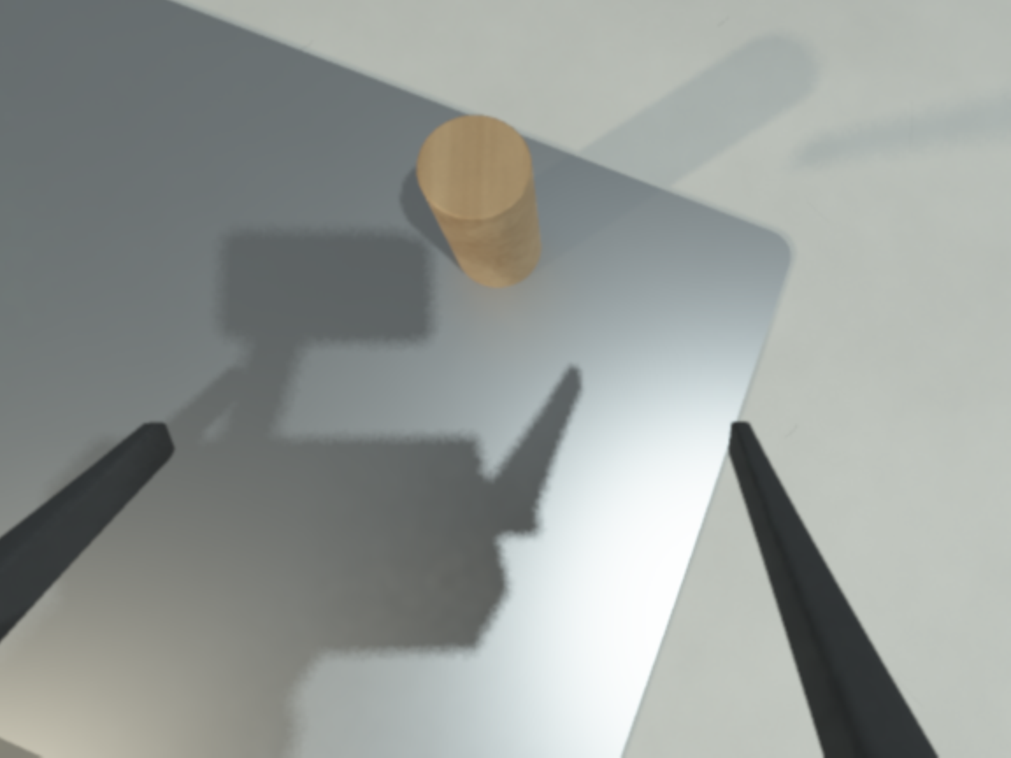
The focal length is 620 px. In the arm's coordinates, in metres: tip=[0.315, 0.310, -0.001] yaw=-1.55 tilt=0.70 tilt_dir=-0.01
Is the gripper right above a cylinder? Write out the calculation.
Cylinder: at (483, 197)
Going straight down, the gripper lands at: (502, 454)
Error right in the picture ≈ -0.001 m
Error up in the picture ≈ 0.063 m
Picture right, in the arm's axes = (cos(yaw), sin(yaw)) = (cos(-1.55), sin(-1.55)) = (0.021, -1.000)
Picture up, in the arm's axes = (-sin(yaw), cos(yaw)) = (1.000, 0.021)
Move = error right × picture right + error up × picture up = -0.001 × (0.021, -1.000) + 0.063 × (1.000, 0.021) = (0.063, 0.002) m
New position = tip + move = (0.315, 0.310) + (0.063, 0.002) = (0.378, 0.312) m
Length of the move = √(0.063² + 0.002²) = 0.063 m
Lined up (within 0.02 m)? 0.063 ≥ 0.02, so no
